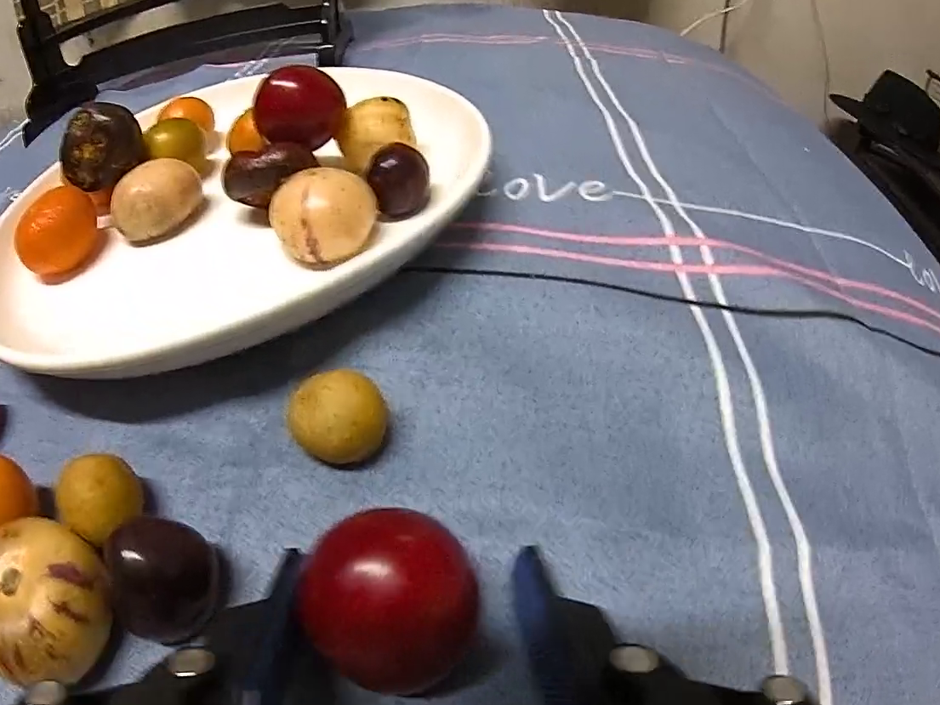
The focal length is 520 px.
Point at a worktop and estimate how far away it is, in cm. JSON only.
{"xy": [593, 402], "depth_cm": 15.0}
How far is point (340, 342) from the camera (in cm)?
16.9
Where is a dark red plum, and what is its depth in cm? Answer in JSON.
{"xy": [389, 599], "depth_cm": 9.1}
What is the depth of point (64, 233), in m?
0.185
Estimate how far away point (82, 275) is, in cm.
20.3
